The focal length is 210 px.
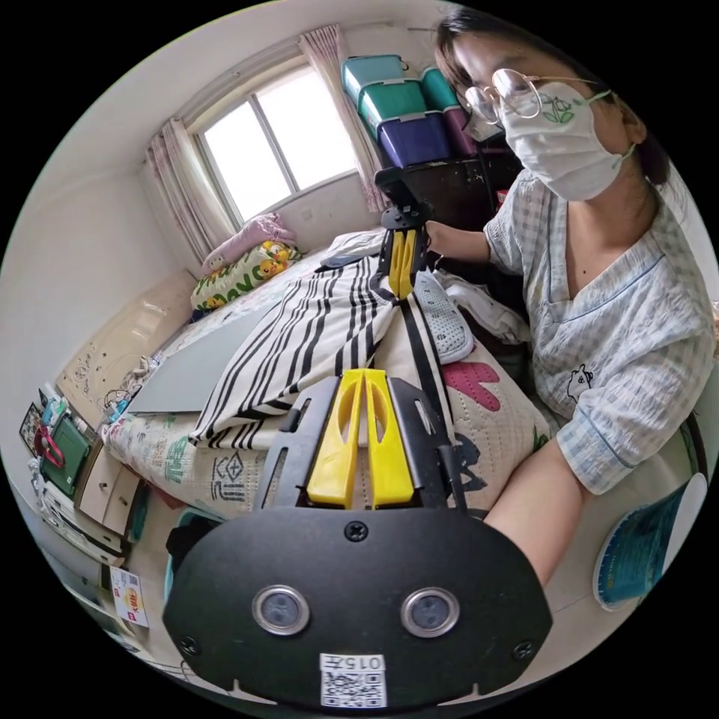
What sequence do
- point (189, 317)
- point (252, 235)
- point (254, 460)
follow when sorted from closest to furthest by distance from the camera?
1. point (254, 460)
2. point (252, 235)
3. point (189, 317)

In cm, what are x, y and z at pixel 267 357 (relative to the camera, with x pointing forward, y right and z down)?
(51.4, -24.4, -2.2)

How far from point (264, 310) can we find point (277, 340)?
43.0cm

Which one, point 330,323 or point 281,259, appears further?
point 281,259

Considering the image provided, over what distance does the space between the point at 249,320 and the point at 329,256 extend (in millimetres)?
571

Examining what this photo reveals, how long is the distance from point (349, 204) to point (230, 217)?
183.7cm

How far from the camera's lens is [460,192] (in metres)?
1.27

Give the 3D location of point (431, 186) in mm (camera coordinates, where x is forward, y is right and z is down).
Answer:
(1282, 560, -1460)

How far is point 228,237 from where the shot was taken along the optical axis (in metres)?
2.31

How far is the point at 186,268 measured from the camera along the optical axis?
256.8 cm

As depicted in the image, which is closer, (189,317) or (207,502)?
(207,502)

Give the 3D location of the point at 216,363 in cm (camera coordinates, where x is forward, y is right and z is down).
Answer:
(67.7, -54.0, -1.0)

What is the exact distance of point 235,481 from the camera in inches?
11.99

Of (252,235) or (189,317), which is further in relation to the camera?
(189,317)

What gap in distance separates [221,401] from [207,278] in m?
2.64

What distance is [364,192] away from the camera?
200.4 centimetres

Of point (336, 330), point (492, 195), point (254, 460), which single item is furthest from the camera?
point (492, 195)

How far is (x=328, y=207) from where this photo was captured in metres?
2.21

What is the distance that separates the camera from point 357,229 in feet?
7.66

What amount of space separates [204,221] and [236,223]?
49.5 cm

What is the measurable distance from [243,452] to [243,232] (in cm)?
253.9

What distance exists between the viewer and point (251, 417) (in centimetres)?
35.4

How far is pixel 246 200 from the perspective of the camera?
2.26m
